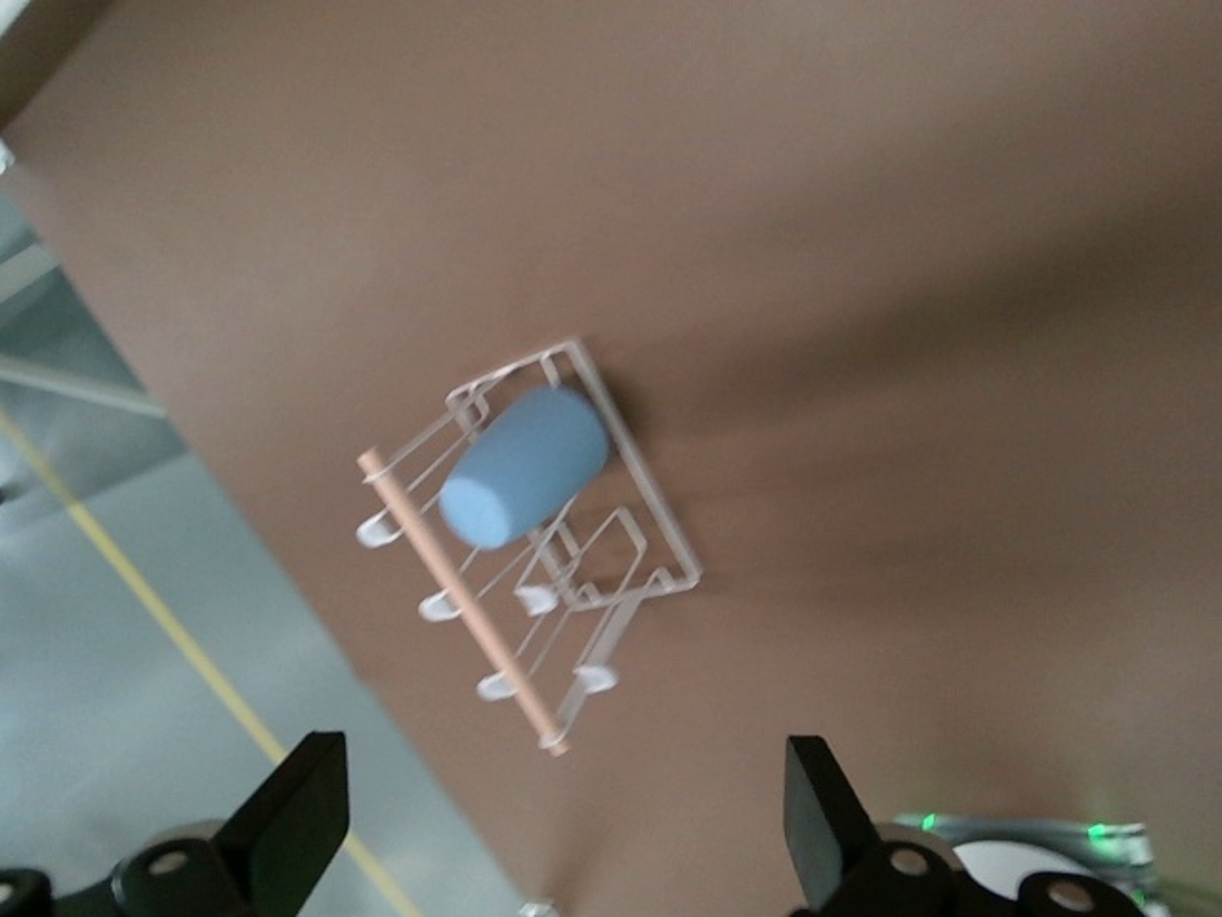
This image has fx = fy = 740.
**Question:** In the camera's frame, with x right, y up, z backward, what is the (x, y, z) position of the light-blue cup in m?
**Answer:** (-0.049, 0.013, -0.500)

